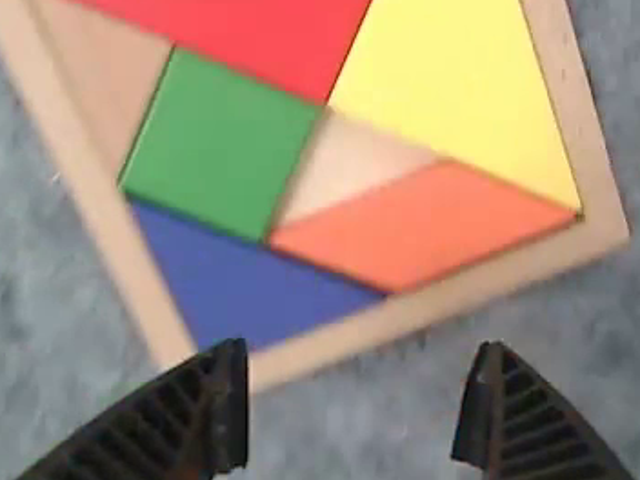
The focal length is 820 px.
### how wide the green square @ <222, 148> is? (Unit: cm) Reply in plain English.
Side to side, the width of the green square @ <222, 148> is about 3.8 centimetres.

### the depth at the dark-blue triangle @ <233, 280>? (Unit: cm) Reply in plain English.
Looking through the camera, the dark-blue triangle @ <233, 280> is about 20.6 centimetres away.

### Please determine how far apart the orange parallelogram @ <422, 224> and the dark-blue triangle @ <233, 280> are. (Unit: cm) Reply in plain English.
The segment joining the orange parallelogram @ <422, 224> and the dark-blue triangle @ <233, 280> has a length of 5.0 centimetres.

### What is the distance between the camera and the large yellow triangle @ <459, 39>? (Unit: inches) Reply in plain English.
The range from the camera to the large yellow triangle @ <459, 39> is 7.8 inches.

